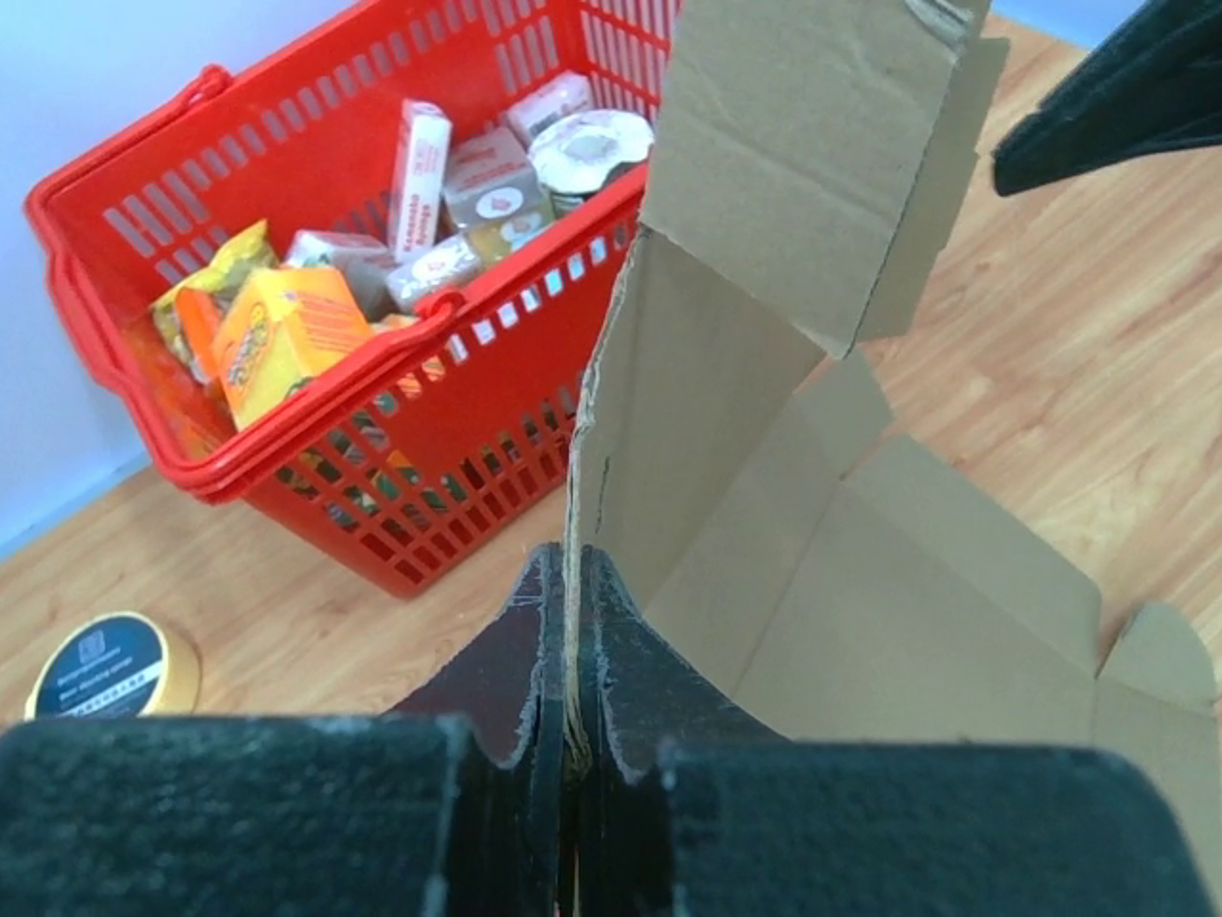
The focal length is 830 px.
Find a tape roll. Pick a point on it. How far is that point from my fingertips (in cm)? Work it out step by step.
Where the fingertips would meet: pixel (572, 563), depth ≈ 14.9 cm
Tape roll: pixel (123, 667), depth ≈ 56.3 cm
Ahead = object depth - fingertip depth = 56.3 - 14.9 = 41.4 cm
Right of the fingertips ≈ -31.3 cm
Down from the fingertips ≈ 12.1 cm
Distance = √(ahead² + right² + down²) = √(41.4² + (-31.3)² + 12.1²) = 53.3 cm
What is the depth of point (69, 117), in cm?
54.6
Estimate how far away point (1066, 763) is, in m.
0.033
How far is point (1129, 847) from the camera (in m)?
0.031
